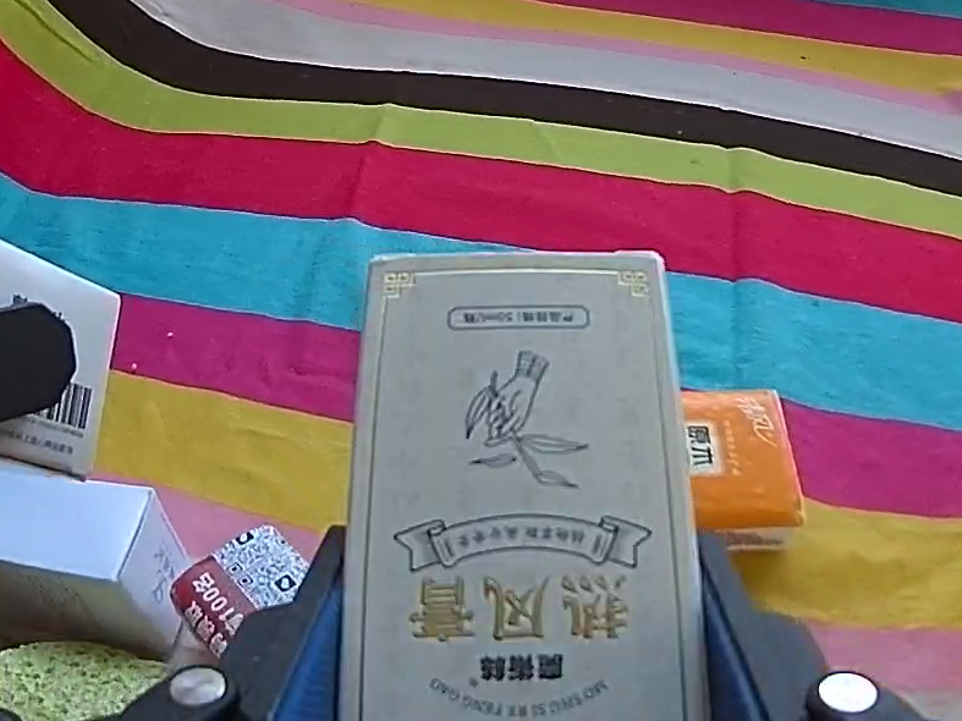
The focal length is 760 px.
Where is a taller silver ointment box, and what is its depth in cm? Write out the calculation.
Pixel: (521, 552)
Opposite edges: (345, 559), (697, 553)
Apparent size = √((697 - 345)² + (559 - 553)²) = 352 px
Actual size ≈ 5.0 cm
Depth = focal length × actual size / apparent size = 760 × 5.0 / 352 = 10.8 cm
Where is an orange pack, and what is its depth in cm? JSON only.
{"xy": [742, 469], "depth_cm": 22.3}
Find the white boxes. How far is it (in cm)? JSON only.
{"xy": [50, 552], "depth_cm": 18.3}
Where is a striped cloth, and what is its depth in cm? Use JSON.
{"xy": [881, 225], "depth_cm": 35.0}
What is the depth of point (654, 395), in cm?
11.4
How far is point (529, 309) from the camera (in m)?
0.12
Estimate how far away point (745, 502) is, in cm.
21.6
